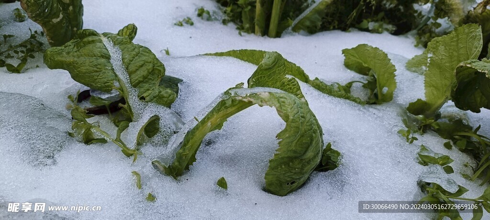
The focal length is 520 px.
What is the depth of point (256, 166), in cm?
70.3
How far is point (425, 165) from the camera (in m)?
0.723
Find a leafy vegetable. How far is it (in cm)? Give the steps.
Pixel: (290, 138)
Endpoints: (154, 160), (321, 140)
Span in pixels = sqrt((321 - 154)^2 + (160 - 140)^2) = 168 px
Physical span ≈ 20.0 cm
Depth = focal length * physical span / span in pixels = 520 * 20.0 / 168 = 61.9 cm
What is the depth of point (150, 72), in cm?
73.5
